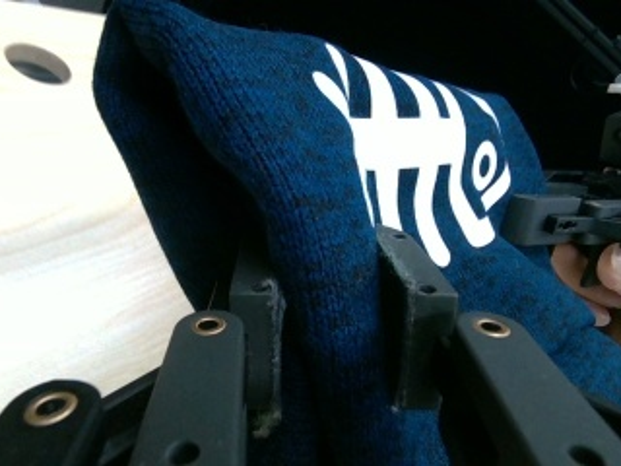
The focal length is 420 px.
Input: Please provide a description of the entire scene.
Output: A dark blue knitted fabric item with a white fish-skeleton design is positioned between the dark jaws of a gripper in the foreground. Part of another dark mechanical device and a person's fingers are visible at the right. A pale surface with a round hole lies at the left, and the upper background is mostly black.
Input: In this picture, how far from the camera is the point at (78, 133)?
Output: About 321 millimetres.
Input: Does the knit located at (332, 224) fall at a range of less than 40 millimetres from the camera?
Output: Nope.
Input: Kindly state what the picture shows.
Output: The picture shows a blue knitted fabric item with a white fish-skeleton print between the jaws of a dark gripper.
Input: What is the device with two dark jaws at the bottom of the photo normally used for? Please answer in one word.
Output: Grasping
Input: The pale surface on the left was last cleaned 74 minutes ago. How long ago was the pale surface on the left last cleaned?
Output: The pale surface was last cleaned 74 minutes ago.
